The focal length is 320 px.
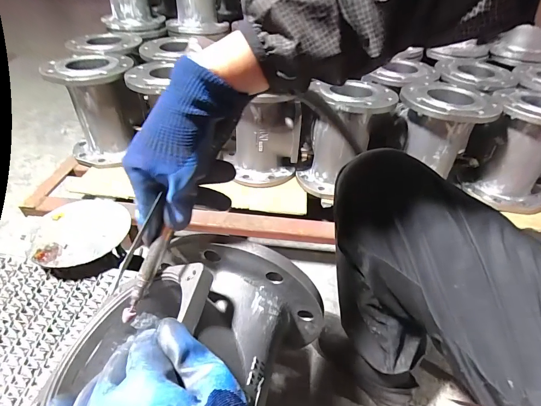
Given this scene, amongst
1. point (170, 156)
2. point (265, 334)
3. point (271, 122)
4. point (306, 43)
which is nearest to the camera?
point (306, 43)

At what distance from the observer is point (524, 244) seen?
0.343 meters

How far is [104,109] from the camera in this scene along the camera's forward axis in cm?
81.4

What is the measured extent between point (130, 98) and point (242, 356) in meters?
0.863

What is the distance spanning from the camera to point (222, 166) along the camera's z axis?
12.57 inches

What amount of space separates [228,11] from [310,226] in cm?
94.4

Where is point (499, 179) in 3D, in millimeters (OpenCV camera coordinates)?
(579, -60, 811)

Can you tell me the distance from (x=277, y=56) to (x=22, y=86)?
1.727m

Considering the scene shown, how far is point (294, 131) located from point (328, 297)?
0.417m

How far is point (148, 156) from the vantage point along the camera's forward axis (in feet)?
0.850

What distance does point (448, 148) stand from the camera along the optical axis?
0.763 meters

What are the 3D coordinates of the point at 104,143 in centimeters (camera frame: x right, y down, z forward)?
(-45.4, -16.4, 88.0)

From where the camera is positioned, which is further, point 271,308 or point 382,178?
point 382,178

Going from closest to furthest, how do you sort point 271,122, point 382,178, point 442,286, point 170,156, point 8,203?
point 170,156
point 442,286
point 382,178
point 271,122
point 8,203

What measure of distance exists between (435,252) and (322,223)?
413 millimetres

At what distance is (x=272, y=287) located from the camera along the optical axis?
0.343 m

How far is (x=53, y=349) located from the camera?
45.3 cm

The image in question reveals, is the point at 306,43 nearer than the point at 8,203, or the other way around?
the point at 306,43

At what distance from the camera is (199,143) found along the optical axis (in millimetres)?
264

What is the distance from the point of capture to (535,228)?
76.8 cm

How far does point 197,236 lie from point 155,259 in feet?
0.151

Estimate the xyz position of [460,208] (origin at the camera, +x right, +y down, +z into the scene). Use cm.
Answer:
(21.8, 0.6, 36.8)

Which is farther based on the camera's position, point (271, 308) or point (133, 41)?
point (133, 41)
